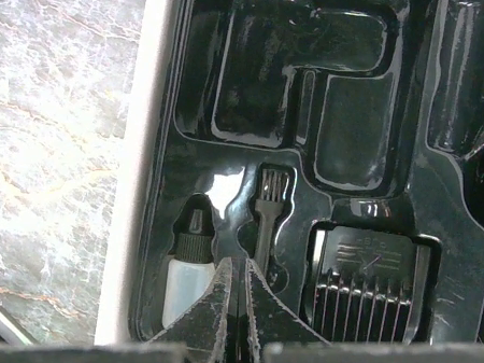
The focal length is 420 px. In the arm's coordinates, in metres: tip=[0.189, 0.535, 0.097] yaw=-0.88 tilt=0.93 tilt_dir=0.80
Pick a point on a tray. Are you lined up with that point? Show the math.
Tray: at (258, 47)
Where the gripper would land if lowered straight down: (250, 264)
Error right in the picture ≈ 0.000 m
Error up in the picture ≈ 0.109 m
Picture right, in the arm's axes = (cos(yaw), sin(yaw)) = (cos(-0.88), sin(-0.88)) = (0.637, -0.771)
Picture up, in the arm's axes = (-sin(yaw), cos(yaw)) = (0.771, 0.637)
Move = error right × picture right + error up × picture up = 0.000 × (0.637, -0.771) + 0.109 × (0.771, 0.637) = (0.084, 0.069) m
Target = tip + move = (0.189, 0.535) + (0.084, 0.069) = (0.273, 0.604) m
Length of the move = √(0.084² + 0.069²) = 0.109 m
Lined up (within 0.02 m)? 0.109 ≥ 0.02, so no
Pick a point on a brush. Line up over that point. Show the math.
Brush: at (272, 204)
Where the gripper would land if lowered straight down: (250, 264)
Error right in the picture ≈ 0.010 m
Error up in the picture ≈ 0.024 m
Picture right, in the arm's axes = (cos(yaw), sin(yaw)) = (cos(-0.88), sin(-0.88)) = (0.637, -0.771)
Picture up, in the arm's axes = (-sin(yaw), cos(yaw)) = (0.771, 0.637)
Move = error right × picture right + error up × picture up = 0.010 × (0.637, -0.771) + 0.024 × (0.771, 0.637) = (0.025, 0.008) m
Target = tip + move = (0.189, 0.535) + (0.025, 0.008) = (0.214, 0.543) m
Length of the move = √(0.025² + 0.008²) = 0.026 m
Already lined up (within 0.02 m)? 0.026 ≥ 0.02, so no
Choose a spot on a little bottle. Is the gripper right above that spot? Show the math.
Little bottle: at (191, 274)
Where the gripper would land if lowered straight down: (250, 264)
Error right in the picture ≈ -0.024 m
Error up in the picture ≈ -0.004 m
Picture right, in the arm's axes = (cos(yaw), sin(yaw)) = (cos(-0.88), sin(-0.88)) = (0.637, -0.771)
Picture up, in the arm's axes = (-sin(yaw), cos(yaw)) = (0.771, 0.637)
Move = error right × picture right + error up × picture up = -0.024 × (0.637, -0.771) + (-0.004) × (0.771, 0.637) = (-0.018, 0.016) m
Target = tip + move = (0.189, 0.535) + (-0.018, 0.016) = (0.171, 0.551) m
Length of the move = √((-0.018)² + 0.016²) = 0.024 m
Lined up (within 0.02 m)? 0.024 ≥ 0.02, so no
